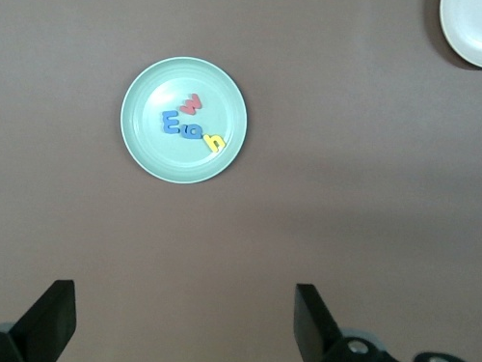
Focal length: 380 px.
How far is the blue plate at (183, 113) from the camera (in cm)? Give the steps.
True span: about 19.9 cm
Edge pixels: (120, 120), (246, 120)
Span in the image = 246 - 120 = 126 px
Depth = focal length * true span / span in the image = 380 * 19.9 / 126 = 60.0 cm
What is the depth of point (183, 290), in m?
0.657
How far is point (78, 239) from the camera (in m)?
0.642
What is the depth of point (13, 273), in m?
0.650
